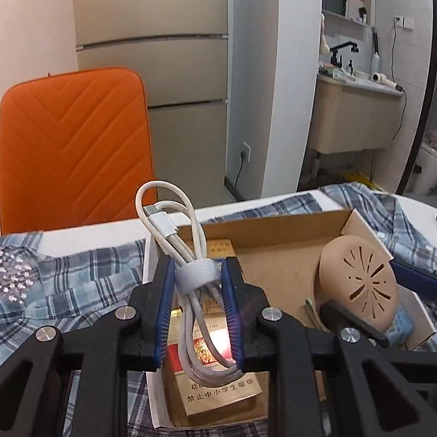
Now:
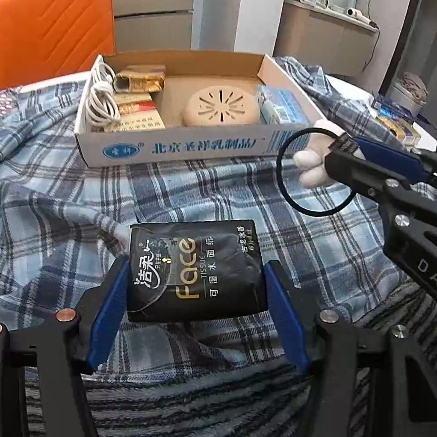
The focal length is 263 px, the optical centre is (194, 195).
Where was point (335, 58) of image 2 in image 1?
[367, 134]
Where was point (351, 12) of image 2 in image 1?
[376, 77]
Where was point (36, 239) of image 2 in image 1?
out of view
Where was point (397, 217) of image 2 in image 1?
moved
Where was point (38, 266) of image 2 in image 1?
out of view
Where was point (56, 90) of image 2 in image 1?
[90, 265]
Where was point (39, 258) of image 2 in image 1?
out of view
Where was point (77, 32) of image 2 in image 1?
[105, 147]
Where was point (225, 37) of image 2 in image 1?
[259, 124]
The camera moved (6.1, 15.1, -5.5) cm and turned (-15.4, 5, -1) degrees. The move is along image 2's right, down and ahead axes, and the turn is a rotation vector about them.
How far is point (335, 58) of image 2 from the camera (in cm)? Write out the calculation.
Match in image 1: (367, 134)
Lens distortion: too large to triangulate
Depth by eye ≈ 128.5 cm
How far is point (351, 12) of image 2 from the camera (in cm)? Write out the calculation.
Match in image 1: (376, 77)
Lens distortion: too large to triangulate
Depth by eye ≈ 124.5 cm
